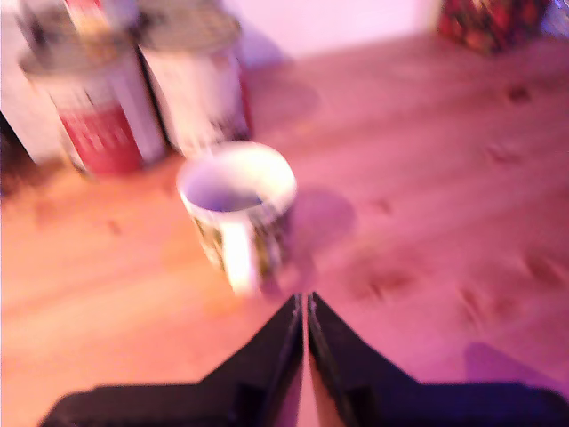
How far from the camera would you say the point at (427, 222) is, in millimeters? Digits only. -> 362
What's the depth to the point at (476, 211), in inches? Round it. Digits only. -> 15
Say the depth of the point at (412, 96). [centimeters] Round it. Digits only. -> 51
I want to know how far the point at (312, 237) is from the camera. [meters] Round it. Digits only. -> 0.35
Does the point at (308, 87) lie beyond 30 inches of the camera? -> no
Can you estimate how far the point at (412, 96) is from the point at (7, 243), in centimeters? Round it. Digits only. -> 47
